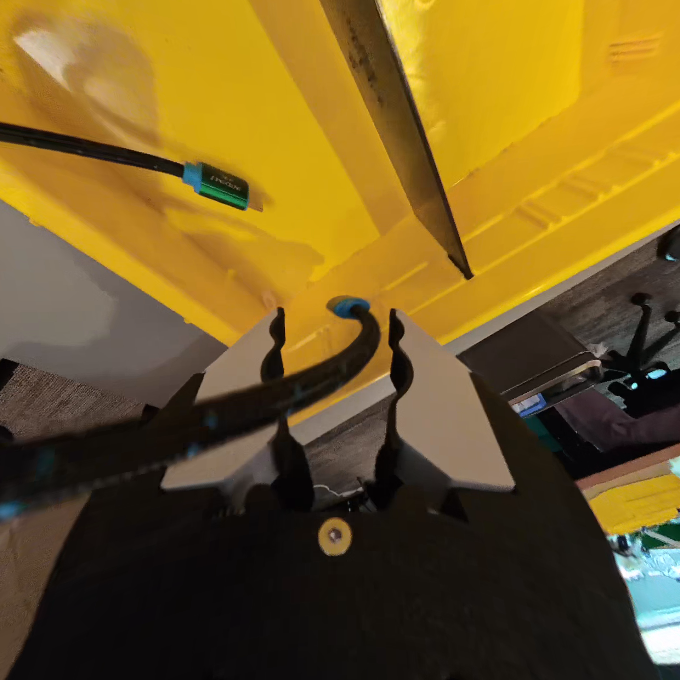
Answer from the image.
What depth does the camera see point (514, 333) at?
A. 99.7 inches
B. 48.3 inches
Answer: B
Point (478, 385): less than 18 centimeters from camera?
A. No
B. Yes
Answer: B
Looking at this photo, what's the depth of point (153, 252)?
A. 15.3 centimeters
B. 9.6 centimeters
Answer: A
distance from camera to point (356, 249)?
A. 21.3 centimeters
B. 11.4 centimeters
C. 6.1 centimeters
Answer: A
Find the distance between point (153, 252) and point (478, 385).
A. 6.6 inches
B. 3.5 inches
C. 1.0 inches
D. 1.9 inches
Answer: A
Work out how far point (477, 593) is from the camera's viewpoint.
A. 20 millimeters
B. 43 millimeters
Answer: B
